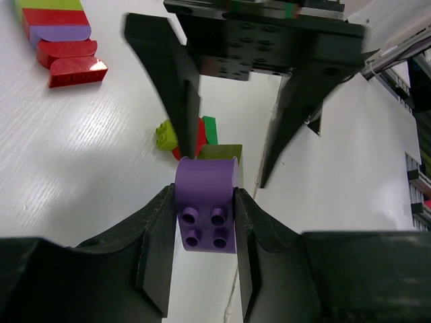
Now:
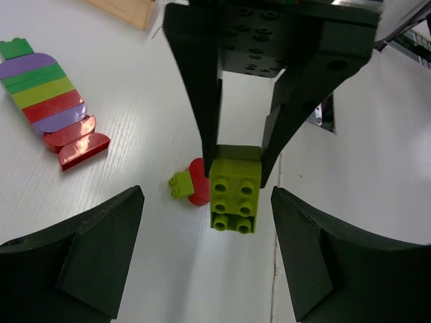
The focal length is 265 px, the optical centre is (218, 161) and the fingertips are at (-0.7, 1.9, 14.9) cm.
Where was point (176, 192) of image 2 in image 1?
[163, 138]
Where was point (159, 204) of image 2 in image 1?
[142, 149]
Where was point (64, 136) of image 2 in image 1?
[61, 49]
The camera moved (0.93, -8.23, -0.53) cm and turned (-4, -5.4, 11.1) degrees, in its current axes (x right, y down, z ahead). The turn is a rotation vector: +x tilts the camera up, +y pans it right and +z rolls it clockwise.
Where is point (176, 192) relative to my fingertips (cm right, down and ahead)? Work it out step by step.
In image 1: (163, 138)
Lens distortion: small
Corrected for the turn = (163, 138) rotated by (4, 5.4, -11.1) degrees = (183, 128)
Shift in y = 128 − 192 = -64 px
Pixels from centre = 128 − 161 = -33 px
Depth = (focal length × move down − pixels from centre × move ahead) ÷ shift = (265 × (-8.23) − (-33) × (-0.53)) ÷ (-64) = (-2180.95 − 17.49) ÷ (-64) = -2198.44 ÷ (-64) = 34.4 cm
Right of the camera = (x − centre x) × depth ÷ focal length = (176 − 218) × 34.4 ÷ 265 = -5.5 cm
Down from the camera = (y − centre y) × depth ÷ focal length = (192 − 161) × 34.4 ÷ 265 = 4.0 cm
From the fingertips = (right, down, depth) − fingertips = (-5.5, 4.0, 34.4) − (-0.7, 1.9, 14.9) = (-4.8, 2.1, 19.5) cm
Between the fingers? no
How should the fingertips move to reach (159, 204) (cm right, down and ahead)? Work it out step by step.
In image 1: (142, 149)
Lens distortion: small
Corrected for the turn = (142, 149) rotated by (4, 5.4, -11.1) degrees = (165, 143)
Shift in y = 143 − 204 = -61 px
Pixels from centre = 143 − 161 = -18 px
Depth = (focal length × move down − pixels from centre × move ahead) ÷ shift = (265 × (-8.23) − (-18) × (-0.53)) ÷ (-61) = (-2180.95 − 9.54) ÷ (-61) = -2190.49 ÷ (-61) = 35.9 cm
Right of the camera = (x − centre x) × depth ÷ focal length = (159 − 218) × 35.9 ÷ 265 = -8.0 cm
Down from the camera = (y − centre y) × depth ÷ focal length = (204 − 161) × 35.9 ÷ 265 = 5.8 cm
From the fingertips = (right, down, depth) − fingertips = (-8.0, 5.8, 35.9) − (-0.7, 1.9, 14.9) = (-7.3, 3.9, 21.0) cm
Between the fingers? no
